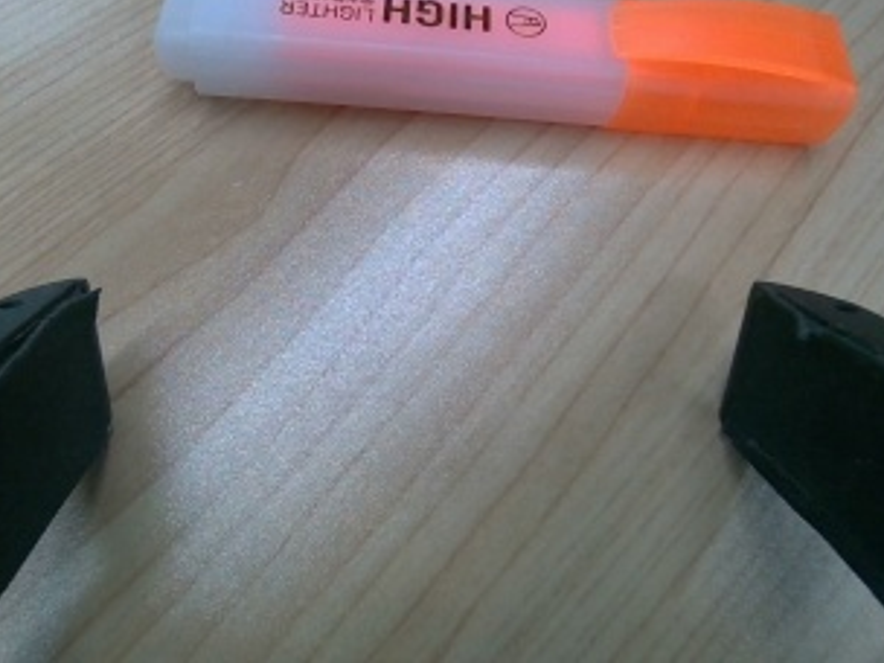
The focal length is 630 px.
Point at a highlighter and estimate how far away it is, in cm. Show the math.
Position in the image: (501, 53)
Edge pixels: (158, 19), (853, 79)
Apparent size = sqrt((853 - 158)**2 + (79 - 19)**2) = 698 px
Physical size ~ 11.8 cm
Depth = focal length * physical size / apparent size = 630 * 11.8 / 698 = 10.7 cm
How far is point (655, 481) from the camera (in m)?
0.091
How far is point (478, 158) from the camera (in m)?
0.113
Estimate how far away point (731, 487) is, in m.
0.091
